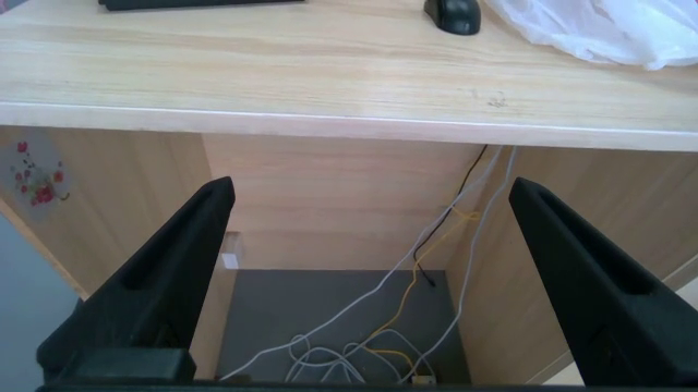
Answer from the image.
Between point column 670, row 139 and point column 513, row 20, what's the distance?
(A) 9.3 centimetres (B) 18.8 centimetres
(B) 18.8 centimetres
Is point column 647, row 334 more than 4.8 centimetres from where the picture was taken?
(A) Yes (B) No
(A) Yes
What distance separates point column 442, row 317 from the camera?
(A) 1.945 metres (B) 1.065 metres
(B) 1.065 metres
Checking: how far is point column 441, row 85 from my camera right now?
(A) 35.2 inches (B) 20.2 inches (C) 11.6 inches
(C) 11.6 inches
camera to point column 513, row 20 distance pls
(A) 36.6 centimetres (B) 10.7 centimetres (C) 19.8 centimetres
(A) 36.6 centimetres
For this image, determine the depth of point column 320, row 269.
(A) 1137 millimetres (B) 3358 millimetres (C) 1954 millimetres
(A) 1137 millimetres
